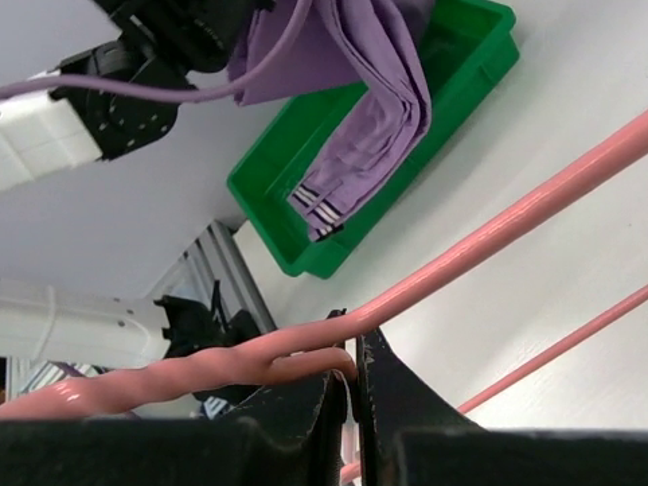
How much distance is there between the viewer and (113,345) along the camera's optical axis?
19.58 inches

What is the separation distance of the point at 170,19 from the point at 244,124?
1.404ft

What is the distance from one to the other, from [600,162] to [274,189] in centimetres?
68.8

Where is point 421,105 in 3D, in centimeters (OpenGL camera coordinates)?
(9.4, 13.1, -49.9)

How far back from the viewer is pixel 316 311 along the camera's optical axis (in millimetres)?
623

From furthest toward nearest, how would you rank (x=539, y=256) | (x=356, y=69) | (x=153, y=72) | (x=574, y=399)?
(x=356, y=69) > (x=539, y=256) > (x=574, y=399) > (x=153, y=72)

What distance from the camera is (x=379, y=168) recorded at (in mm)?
514

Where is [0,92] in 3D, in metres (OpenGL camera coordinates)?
(-0.215, 0.100, -0.365)

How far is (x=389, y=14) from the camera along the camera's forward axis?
48.9cm

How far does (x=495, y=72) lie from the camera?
1.859 ft

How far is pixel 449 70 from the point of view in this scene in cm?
63.7

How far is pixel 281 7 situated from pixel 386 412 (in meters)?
0.44

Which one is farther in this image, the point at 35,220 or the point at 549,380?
the point at 35,220

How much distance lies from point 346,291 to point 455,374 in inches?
6.93

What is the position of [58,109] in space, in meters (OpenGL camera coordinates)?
(-0.175, 0.088, -0.361)

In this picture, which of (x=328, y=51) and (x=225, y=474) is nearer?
(x=225, y=474)

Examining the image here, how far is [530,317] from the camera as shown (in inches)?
17.50

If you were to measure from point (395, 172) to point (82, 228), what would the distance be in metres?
0.47

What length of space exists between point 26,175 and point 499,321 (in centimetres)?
39.2

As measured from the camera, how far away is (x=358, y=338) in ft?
0.40

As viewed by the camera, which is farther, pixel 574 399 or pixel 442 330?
pixel 442 330

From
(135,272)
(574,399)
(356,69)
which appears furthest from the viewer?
(135,272)

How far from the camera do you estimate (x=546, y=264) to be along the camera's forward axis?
1.493ft
